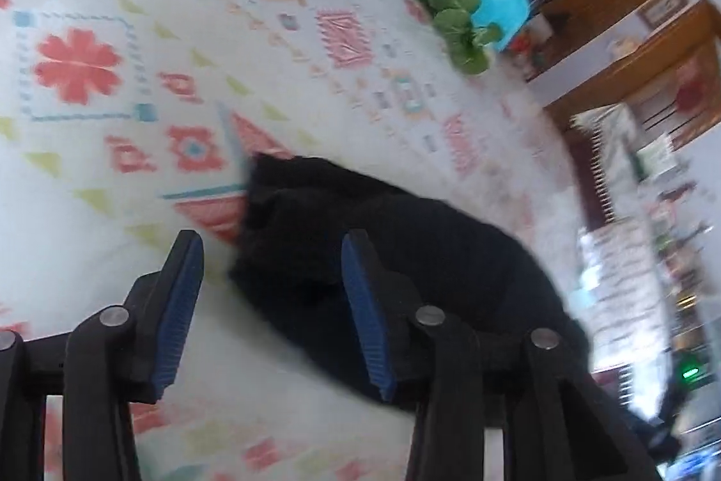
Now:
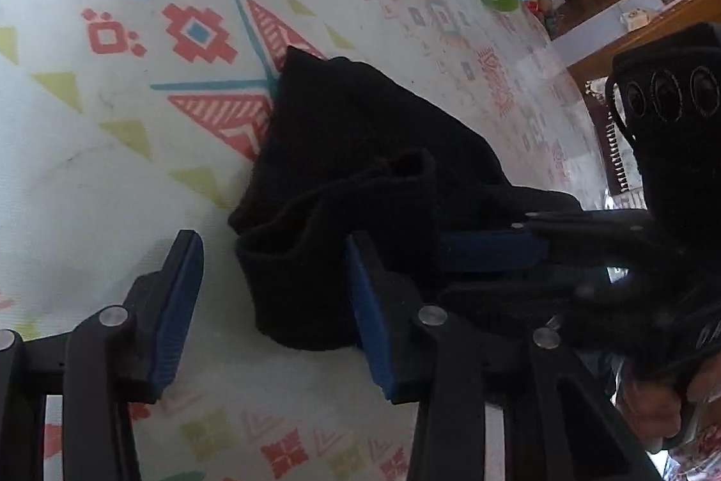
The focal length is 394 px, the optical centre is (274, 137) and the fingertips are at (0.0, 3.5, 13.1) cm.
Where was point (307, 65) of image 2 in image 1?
[279, 165]
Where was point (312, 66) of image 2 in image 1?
[282, 165]
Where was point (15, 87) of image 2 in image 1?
[63, 201]
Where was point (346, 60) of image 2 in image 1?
[311, 159]
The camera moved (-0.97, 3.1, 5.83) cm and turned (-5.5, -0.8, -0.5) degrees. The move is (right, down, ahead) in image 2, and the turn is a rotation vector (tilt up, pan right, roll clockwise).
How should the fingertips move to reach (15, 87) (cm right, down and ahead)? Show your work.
Same point in image 1: (63, 201)
Lens distortion: too large to triangulate
Estimated depth ≈ 11.4 cm
Right of the camera ≈ -8.9 cm
Down from the camera ≈ -1.7 cm
From the fingertips = (right, down, depth) − fingertips = (-8.9, -1.7, 11.4) − (0.0, 3.5, 13.1) = (-8.9, -5.2, -1.7) cm
Would closing now pinch that exact spot? no
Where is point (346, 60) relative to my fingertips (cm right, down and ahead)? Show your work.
Same point in image 1: (311, 159)
Lens distortion: small
Without the rotation = (311, 159) rotated by (5.5, 0.8, 0.5) degrees = (317, 121)
Shift in y = 121 − 60 = 61 px
Pixels from centre = 121 − 137 = -16 px
Depth = (focal length × move down − pixels from centre × move ahead) ÷ shift = (394 × 3.1 − (-16) × 5.83) ÷ 61 = (1221.4 − (-93.28)) ÷ 61 = 1314.68 ÷ 61 = 21.6 cm
Right of the camera = (x − centre x) × depth ÷ focal length = (346 − 274) × 21.6 ÷ 394 = 3.9 cm
Down from the camera = (y − centre y) × depth ÷ focal length = (60 − 137) × 21.6 ÷ 394 = -4.2 cm
From the fingertips = (right, down, depth) − fingertips = (3.9, -4.2, 21.6) − (0.0, 3.5, 13.1) = (3.9, -7.7, 8.5) cm
Would closing now pinch that exact spot? no
